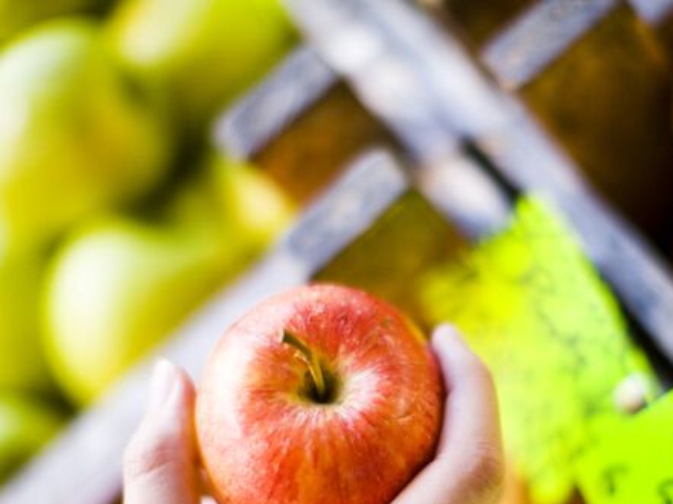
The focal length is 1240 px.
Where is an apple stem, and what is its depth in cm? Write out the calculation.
Position in the image: (309, 363)
Edges: (288, 331), (325, 398)
Size in pixels = sqrt((325 - 288)**2 + (398 - 331)**2) = 77 px
Actual size ~ 1.8 cm
Distance from the camera = focal length * actual size / size in pixels = 1240 * 1.8 / 77 = 29.0 cm
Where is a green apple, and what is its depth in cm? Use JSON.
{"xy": [54, 128], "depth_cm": 48.7}
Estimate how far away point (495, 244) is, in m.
0.388
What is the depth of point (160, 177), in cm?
52.8
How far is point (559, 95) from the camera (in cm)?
37.8
